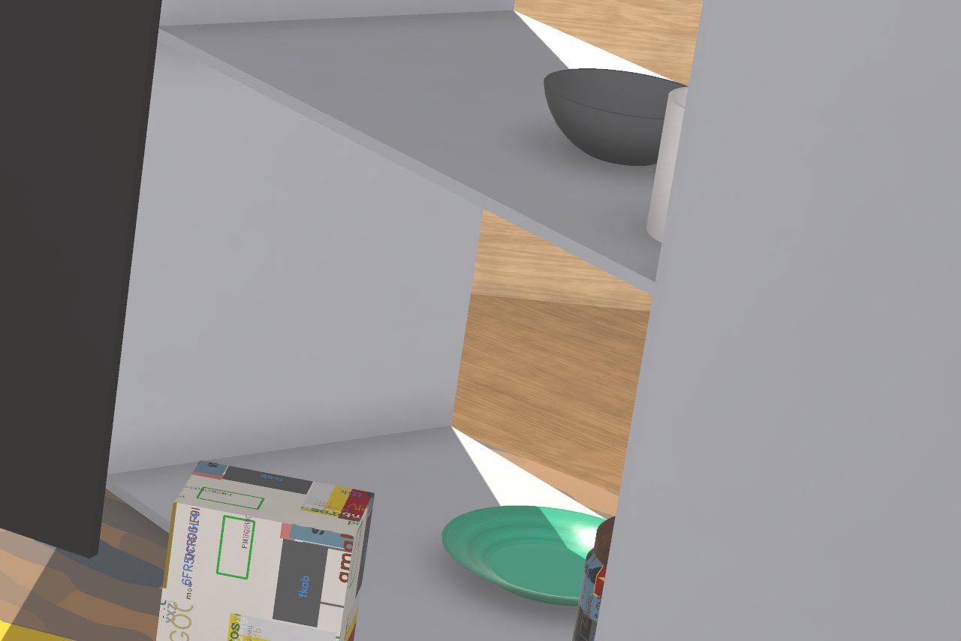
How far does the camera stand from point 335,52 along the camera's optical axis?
2.139 meters

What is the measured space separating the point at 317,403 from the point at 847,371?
1.808 ft

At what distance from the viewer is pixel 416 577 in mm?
2149

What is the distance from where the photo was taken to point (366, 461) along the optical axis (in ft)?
7.642

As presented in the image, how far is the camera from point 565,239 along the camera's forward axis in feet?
6.014

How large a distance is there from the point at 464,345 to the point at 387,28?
9.167ft

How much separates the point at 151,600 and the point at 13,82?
417mm

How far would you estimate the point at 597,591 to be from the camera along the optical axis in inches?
76.43

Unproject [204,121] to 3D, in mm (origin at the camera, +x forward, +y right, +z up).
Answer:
(2186, -182, 131)

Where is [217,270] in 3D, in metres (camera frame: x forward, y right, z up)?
(2.236, -0.177, 0.034)

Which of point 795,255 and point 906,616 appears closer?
point 795,255

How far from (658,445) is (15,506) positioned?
36.3 cm

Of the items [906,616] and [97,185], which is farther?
[906,616]

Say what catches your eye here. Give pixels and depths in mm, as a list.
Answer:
- plate [525, 549]: 2210 mm

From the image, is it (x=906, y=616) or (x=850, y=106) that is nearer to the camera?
(x=850, y=106)

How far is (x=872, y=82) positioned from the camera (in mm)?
1817

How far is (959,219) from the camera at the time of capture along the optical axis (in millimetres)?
1902

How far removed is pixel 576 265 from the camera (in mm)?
5245
